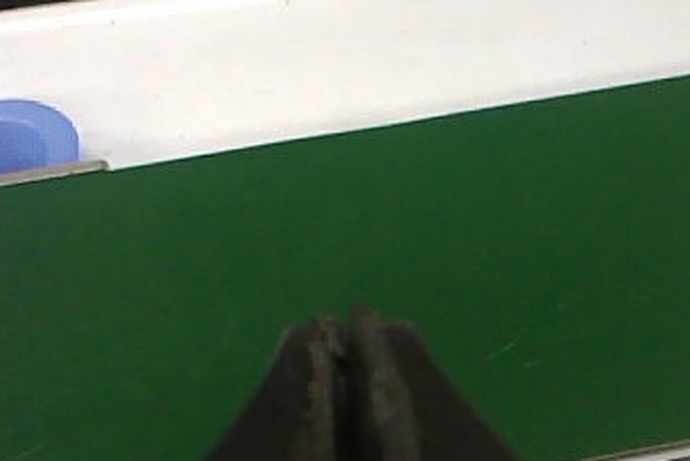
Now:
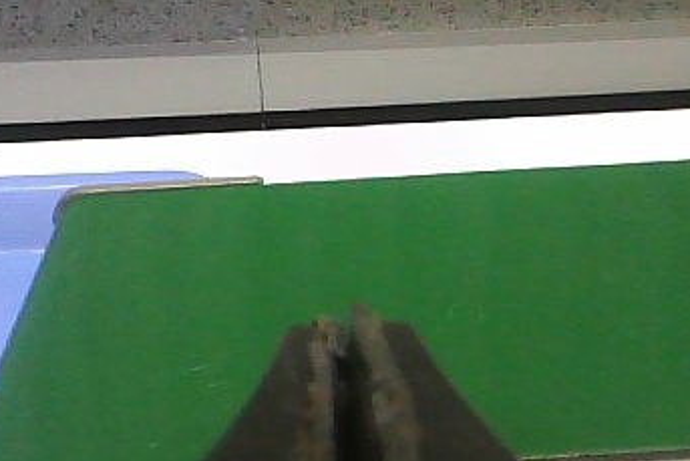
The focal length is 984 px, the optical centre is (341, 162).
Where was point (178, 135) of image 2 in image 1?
[6, 16]
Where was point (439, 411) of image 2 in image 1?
on the gripper
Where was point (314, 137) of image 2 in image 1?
[154, 12]
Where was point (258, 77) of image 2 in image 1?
out of view
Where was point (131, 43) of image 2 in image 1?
out of view
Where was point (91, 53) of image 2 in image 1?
out of view
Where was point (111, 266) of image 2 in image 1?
out of view
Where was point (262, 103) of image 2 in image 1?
out of view
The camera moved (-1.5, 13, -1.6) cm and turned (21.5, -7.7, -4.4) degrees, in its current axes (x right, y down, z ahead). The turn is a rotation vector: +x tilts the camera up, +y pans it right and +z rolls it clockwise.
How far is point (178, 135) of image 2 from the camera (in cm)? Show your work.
Match in image 1: (6, 16)
Lens distortion: small
With the camera's turn undone = (6, 16) rotated by (-21.5, 7.7, 4.4) degrees = (144, 369)
Shift in y = 369 - 135 = 234 px
Pixels from centre = 369 - 162 = 207 px
Depth = (focal length * move down - pixels from centre * move ahead) / shift = (984 * 13 - 207 * (-1.6)) / 234 = (12792 - (-331.2)) / 234 = 13123.2 / 234 = 56.1 cm
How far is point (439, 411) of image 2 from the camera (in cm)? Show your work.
Match in image 1: it moves with the camera, so can't triangulate
Depth by eye ~ 9.4 cm
